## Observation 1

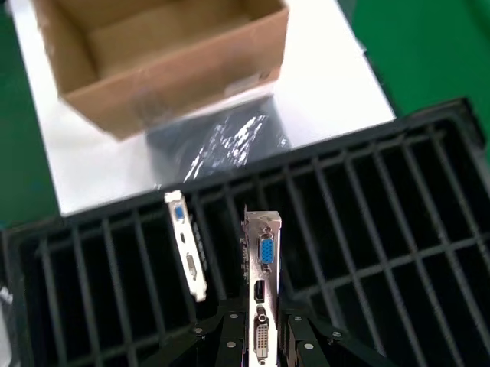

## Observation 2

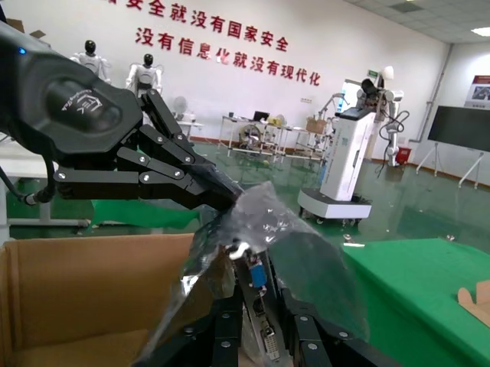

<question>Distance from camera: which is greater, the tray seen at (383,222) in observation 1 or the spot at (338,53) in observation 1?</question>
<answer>The spot at (338,53) in observation 1.</answer>
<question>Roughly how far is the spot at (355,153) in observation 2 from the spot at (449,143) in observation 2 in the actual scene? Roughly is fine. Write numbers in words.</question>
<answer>One hundred sixty-three inches.</answer>
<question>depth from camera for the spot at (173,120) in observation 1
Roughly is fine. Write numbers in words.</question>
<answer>Twenty inches.</answer>
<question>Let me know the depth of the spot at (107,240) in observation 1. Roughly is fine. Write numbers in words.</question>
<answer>Fourteen inches.</answer>
